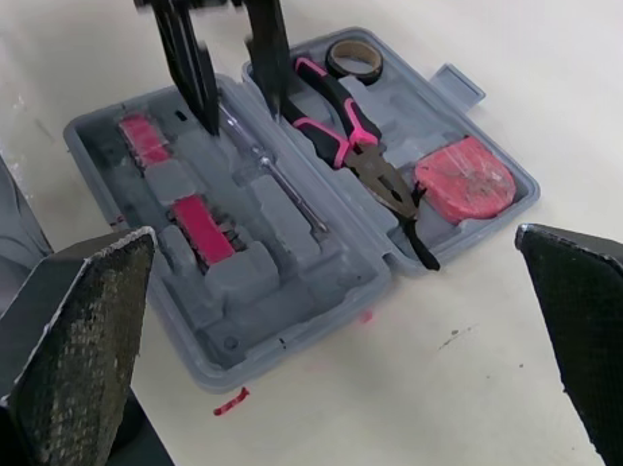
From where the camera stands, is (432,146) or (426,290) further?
(432,146)

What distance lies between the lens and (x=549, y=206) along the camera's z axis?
13.92 inches

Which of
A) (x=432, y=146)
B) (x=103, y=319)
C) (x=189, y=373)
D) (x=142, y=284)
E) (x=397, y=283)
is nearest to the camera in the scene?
(x=103, y=319)

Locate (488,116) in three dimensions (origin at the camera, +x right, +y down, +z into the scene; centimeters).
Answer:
(13.4, -8.9, 40.0)

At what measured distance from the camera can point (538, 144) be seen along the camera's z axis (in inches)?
15.32

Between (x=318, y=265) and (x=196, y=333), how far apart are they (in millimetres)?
76

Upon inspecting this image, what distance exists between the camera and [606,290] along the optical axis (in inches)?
3.04

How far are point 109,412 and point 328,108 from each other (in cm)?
31.1

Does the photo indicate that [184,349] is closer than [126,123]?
Yes

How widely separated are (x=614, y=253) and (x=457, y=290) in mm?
231

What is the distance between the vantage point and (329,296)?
28.2 centimetres

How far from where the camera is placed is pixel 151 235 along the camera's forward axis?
10.1 centimetres

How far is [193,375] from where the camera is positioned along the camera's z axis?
0.799ft

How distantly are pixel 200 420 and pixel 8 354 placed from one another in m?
0.20

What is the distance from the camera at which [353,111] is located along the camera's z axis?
0.35m

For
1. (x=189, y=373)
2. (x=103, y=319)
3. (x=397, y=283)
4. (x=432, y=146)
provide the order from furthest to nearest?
1. (x=432, y=146)
2. (x=397, y=283)
3. (x=189, y=373)
4. (x=103, y=319)

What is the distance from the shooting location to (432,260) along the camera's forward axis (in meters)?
0.30

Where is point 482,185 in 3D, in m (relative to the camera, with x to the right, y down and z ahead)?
(0.107, -0.030, 0.334)

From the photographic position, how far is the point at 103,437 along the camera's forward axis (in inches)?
2.86

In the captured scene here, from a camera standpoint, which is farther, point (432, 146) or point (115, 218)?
point (432, 146)

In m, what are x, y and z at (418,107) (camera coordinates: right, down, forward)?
(0.076, -0.090, 0.376)

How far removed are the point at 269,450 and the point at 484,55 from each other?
1.193 ft

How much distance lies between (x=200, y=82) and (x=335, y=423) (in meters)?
0.19
